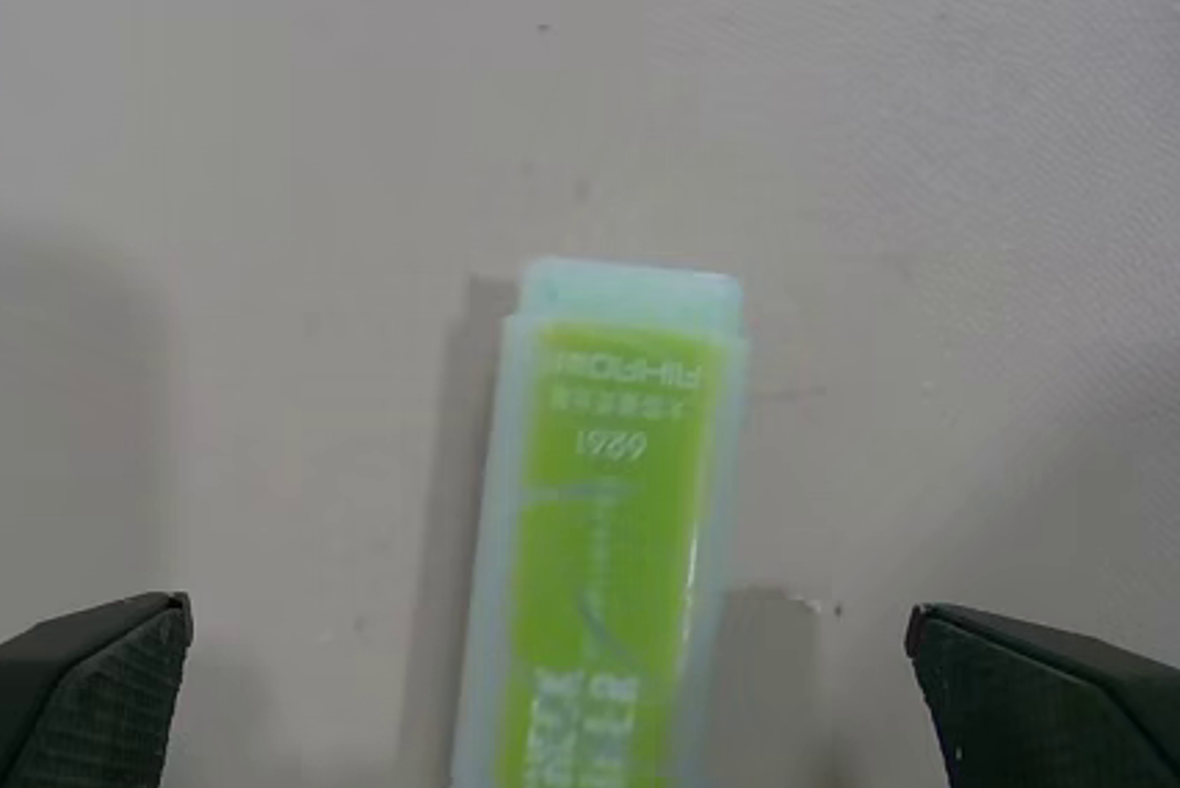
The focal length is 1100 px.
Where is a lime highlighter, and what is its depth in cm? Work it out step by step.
Location: (598, 582)
Edge pixels: (458, 734), (700, 762)
Apparent size = sqrt((700 - 458)**2 + (762 - 734)**2) = 244 px
Actual size ~ 2.1 cm
Depth = focal length * actual size / apparent size = 1100 * 2.1 / 244 = 9.5 cm
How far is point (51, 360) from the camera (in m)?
0.117
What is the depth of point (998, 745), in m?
0.085
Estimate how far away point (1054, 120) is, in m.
0.114
